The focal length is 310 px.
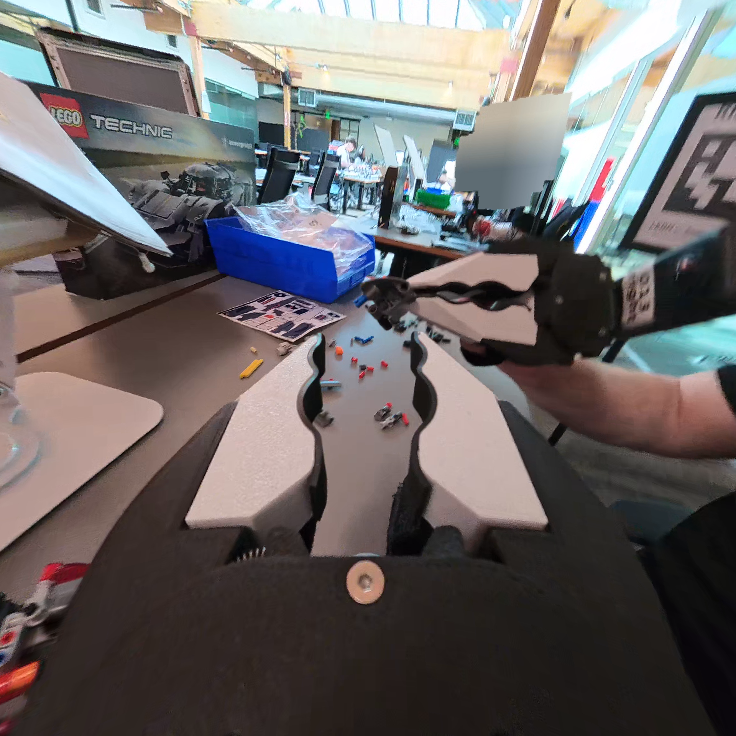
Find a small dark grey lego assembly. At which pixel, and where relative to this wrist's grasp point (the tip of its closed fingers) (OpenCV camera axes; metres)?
(384, 298), offset (0.010, -0.026, 0.033)

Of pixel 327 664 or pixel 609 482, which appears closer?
pixel 327 664

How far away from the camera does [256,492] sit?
0.07m

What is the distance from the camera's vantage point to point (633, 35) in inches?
144.59

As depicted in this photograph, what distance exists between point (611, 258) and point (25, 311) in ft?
16.24

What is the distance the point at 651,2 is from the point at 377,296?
528.8 cm

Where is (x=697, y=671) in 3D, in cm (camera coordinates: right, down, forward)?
(27.1, 24.9, 25.4)

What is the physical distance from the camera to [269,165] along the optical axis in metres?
2.08

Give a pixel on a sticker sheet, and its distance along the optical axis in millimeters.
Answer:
[283, 314], 527 millimeters

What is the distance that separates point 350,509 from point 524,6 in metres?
6.80

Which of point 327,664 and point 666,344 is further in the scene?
point 666,344

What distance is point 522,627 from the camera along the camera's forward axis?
0.04 meters

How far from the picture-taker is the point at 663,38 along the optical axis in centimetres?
311.3

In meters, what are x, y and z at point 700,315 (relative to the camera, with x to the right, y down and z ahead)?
(0.171, -0.027, 0.159)

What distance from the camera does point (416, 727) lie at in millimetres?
37

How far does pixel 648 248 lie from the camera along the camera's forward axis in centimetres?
76.9

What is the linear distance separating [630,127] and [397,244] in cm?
427.4

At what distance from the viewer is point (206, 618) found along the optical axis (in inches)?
1.78

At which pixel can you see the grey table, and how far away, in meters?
(179,358), 0.391 meters

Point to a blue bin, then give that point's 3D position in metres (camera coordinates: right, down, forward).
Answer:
(286, 263), at (-0.151, -0.195, 0.576)

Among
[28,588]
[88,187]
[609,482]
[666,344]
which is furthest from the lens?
[666,344]
